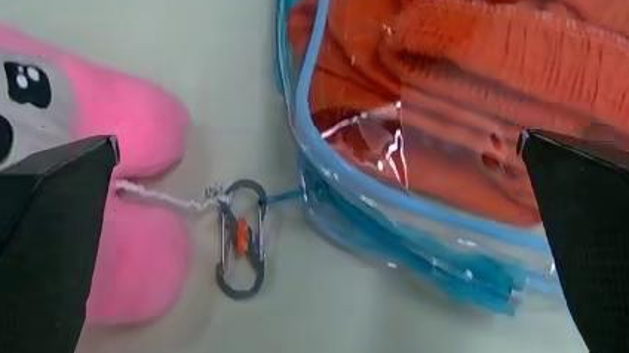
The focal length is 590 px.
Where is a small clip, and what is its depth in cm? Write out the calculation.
Location: (241, 242)
Edge pixels: (222, 239), (265, 240)
Apparent size = sqrt((265 - 222)^2 + (240 - 239)^2) = 43 px
Physical size ≈ 1.2 cm
Depth = focal length * physical size / apparent size = 590 * 1.2 / 43 = 16.5 cm
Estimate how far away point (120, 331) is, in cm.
16.0
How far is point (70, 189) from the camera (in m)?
0.081
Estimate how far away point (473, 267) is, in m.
0.147
